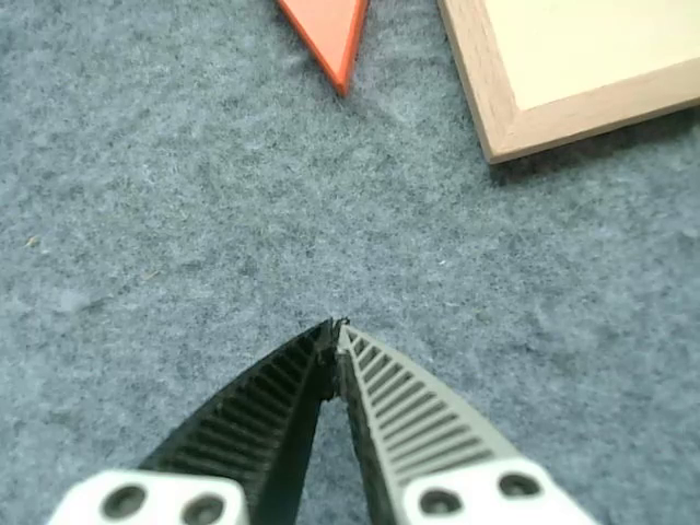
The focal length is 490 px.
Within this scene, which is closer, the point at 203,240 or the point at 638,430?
the point at 638,430

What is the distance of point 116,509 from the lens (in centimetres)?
7.1

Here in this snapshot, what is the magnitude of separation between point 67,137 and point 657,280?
0.167m

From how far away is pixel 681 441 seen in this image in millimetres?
117

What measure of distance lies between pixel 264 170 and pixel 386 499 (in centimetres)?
9.3

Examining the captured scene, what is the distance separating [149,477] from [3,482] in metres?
0.102

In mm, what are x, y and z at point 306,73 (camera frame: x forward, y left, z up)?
(140, 12, 54)

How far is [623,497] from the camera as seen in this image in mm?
117

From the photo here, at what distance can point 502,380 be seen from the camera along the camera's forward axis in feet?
0.405

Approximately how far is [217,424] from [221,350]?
47mm

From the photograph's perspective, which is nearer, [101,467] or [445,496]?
[445,496]

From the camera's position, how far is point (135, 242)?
0.142 meters

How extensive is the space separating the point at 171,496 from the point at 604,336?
10.2 cm

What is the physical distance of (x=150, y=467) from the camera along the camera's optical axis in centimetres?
8.1

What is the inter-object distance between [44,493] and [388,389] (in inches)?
4.33

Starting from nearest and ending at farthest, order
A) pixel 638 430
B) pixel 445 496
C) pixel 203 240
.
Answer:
pixel 445 496 → pixel 638 430 → pixel 203 240

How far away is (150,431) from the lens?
0.137 metres

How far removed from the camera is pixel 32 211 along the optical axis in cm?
14.8

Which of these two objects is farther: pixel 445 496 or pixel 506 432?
pixel 506 432

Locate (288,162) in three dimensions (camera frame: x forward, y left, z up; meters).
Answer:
(0.138, 0.017, 0.028)

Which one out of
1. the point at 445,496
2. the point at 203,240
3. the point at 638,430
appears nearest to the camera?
the point at 445,496

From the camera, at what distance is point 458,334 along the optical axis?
0.126 metres

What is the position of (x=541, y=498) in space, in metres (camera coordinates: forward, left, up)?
(0.071, -0.028, -0.033)
